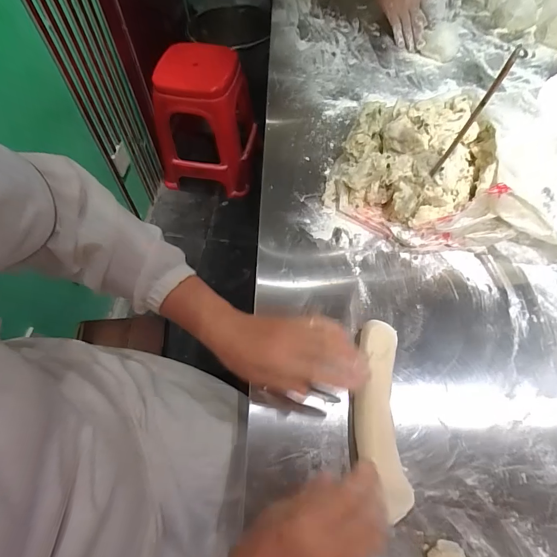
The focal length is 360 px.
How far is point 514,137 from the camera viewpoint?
0.503 m

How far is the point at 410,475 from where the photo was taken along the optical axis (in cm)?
40.5

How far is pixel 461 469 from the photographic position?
0.409 meters

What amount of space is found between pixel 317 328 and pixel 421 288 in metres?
0.202

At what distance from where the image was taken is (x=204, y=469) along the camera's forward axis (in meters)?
0.477

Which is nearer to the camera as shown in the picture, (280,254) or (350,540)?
(350,540)

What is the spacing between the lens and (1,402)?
0.831 feet

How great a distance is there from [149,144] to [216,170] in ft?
0.887

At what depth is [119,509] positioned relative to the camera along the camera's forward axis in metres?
0.378

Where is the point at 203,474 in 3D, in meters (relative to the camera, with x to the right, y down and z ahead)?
(-0.098, 0.259, 0.477)

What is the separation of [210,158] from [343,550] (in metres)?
1.424

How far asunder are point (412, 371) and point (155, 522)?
1.201 feet

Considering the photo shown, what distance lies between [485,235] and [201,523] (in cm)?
54.9

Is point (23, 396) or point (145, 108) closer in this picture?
point (23, 396)

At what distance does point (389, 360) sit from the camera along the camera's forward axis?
0.436m

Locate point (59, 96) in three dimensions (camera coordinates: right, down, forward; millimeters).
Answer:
(-549, -458, 908)

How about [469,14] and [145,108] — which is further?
[145,108]

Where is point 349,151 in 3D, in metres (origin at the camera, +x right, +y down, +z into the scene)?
(0.112, -0.199, 0.570)

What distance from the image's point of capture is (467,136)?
1.779 feet

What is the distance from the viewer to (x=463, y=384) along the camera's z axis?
17.65 inches

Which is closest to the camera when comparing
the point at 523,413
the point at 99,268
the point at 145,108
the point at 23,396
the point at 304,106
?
the point at 23,396

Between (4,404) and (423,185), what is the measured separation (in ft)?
1.678

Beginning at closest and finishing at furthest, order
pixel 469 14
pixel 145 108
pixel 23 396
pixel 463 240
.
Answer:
pixel 23 396 → pixel 463 240 → pixel 469 14 → pixel 145 108
